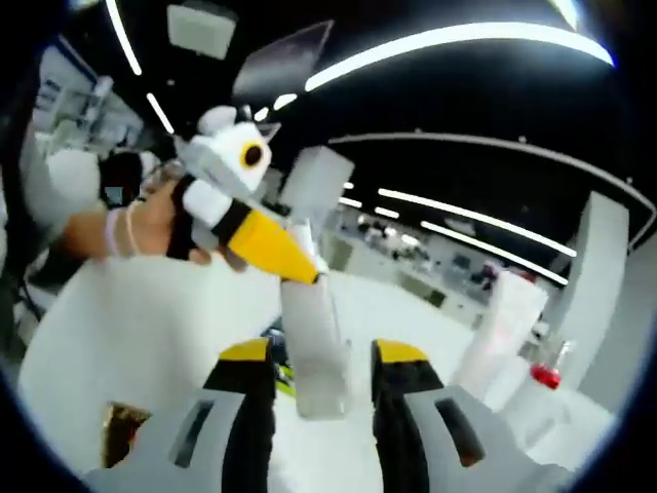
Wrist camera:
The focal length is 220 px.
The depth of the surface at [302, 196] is 4.5 m.
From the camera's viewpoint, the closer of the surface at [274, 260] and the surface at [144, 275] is the surface at [274, 260].
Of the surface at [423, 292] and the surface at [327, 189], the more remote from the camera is the surface at [327, 189].
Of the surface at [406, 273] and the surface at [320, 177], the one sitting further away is the surface at [320, 177].
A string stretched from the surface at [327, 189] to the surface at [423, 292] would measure 3.0 m.
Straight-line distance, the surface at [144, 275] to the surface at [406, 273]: 2.9 m.
